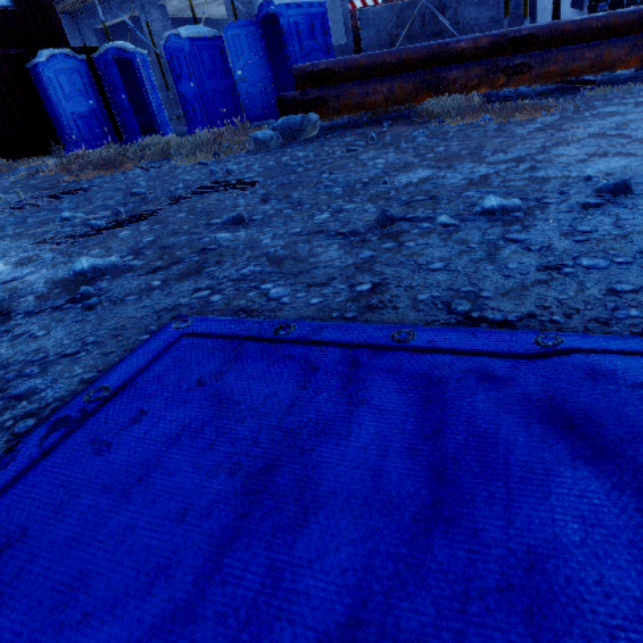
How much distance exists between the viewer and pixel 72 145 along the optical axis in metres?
11.5

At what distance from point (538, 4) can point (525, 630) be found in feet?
37.1

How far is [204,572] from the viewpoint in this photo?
752 millimetres

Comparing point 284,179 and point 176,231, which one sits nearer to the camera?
point 176,231

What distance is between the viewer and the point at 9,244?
3.45m

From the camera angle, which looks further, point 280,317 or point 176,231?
point 176,231

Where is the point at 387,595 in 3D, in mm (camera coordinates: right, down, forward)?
(102, 404, 649)

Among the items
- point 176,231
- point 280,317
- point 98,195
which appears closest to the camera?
point 280,317

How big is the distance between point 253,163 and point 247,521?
4.67m

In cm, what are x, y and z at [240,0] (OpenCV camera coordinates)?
(-228, -922, 1188)

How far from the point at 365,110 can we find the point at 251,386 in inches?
273

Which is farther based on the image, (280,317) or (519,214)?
(519,214)

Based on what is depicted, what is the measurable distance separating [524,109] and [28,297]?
539 cm

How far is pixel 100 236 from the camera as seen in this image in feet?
10.1

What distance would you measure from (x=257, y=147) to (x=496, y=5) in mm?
6833

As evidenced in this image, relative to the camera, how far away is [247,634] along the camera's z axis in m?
0.66

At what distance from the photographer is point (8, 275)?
103 inches

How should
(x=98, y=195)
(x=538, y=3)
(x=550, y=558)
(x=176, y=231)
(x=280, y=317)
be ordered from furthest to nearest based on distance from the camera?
1. (x=538, y=3)
2. (x=98, y=195)
3. (x=176, y=231)
4. (x=280, y=317)
5. (x=550, y=558)

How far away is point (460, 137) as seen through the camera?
4.24 meters

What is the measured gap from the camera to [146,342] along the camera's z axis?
1488 millimetres

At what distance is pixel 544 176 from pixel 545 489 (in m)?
2.29

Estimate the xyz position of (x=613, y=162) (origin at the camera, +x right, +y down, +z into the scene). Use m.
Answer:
(1.82, -0.99, 2.41)

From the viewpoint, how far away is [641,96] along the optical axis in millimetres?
4546
